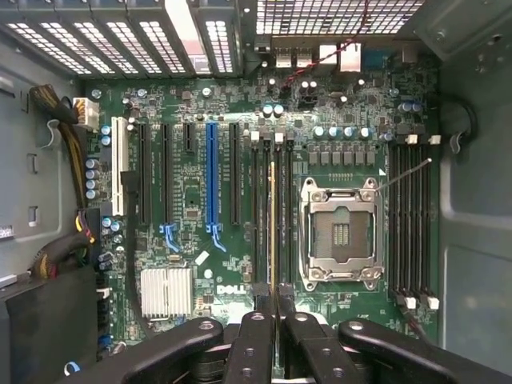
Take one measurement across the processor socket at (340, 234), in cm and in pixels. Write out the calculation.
Real size ≈ 8.4 cm
Edges: (340, 188), (340, 281)
Apparent size = 281 - 188 = 93 px
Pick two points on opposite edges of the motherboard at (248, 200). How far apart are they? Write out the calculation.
Real size ≈ 31.9 cm
Edges: (89, 203), (437, 197)
Apparent size = sqrt((437 - 89)^2 + (203 - 197)^2) = 348 px
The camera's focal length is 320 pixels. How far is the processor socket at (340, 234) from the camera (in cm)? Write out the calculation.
Distance from the camera = focal length * real size / apparent size = 320 * 8.4 / 93 = 28.9 cm
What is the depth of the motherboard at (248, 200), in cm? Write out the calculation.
Distance from the camera = focal length * real size / apparent size = 320 * 31.9 / 348 = 29.3 cm
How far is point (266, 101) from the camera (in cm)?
28.7
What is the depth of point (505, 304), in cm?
21.7
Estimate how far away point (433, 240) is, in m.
0.289
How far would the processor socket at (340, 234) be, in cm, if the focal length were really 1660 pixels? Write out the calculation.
Distance from the camera = focal length * real size / apparent size = 1660 * 8.4 / 93 = 149.9 cm
